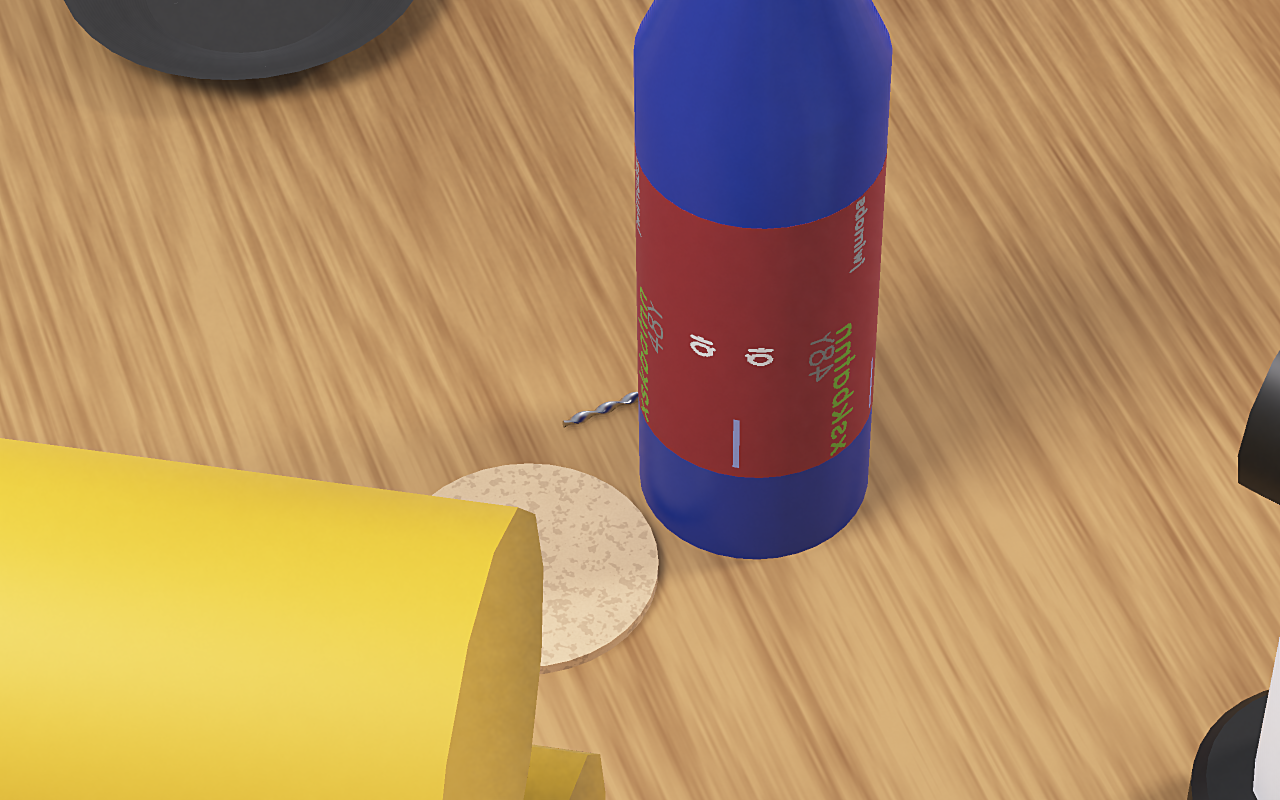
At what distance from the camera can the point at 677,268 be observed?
1055 millimetres

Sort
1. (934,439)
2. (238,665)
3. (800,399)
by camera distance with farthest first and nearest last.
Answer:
1. (934,439)
2. (800,399)
3. (238,665)

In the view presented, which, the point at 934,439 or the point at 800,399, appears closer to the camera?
the point at 800,399

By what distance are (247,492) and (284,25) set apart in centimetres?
62.0

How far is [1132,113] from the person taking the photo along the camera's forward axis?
1283 mm

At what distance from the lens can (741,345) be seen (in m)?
1.066

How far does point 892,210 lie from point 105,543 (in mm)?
591

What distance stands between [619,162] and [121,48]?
0.188m

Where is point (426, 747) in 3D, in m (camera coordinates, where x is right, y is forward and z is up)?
(-0.041, 0.676, -0.067)

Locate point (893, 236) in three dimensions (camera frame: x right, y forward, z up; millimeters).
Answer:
(90, 1240, 58)

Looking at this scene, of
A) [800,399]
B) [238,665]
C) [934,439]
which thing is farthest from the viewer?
[934,439]

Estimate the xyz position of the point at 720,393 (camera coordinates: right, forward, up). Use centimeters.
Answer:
(2.5, 108.4, 0.2)

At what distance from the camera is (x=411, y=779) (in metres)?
0.676

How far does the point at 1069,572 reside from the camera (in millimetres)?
1134

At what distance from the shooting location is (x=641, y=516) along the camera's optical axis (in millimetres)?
1147

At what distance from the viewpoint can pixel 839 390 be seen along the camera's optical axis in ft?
3.589

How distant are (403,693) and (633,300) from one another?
549mm

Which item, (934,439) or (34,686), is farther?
(934,439)

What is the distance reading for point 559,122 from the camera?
1.282 metres

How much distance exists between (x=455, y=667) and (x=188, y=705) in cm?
5.3

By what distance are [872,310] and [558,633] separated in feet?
0.471

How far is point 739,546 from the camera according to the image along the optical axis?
3.724 feet
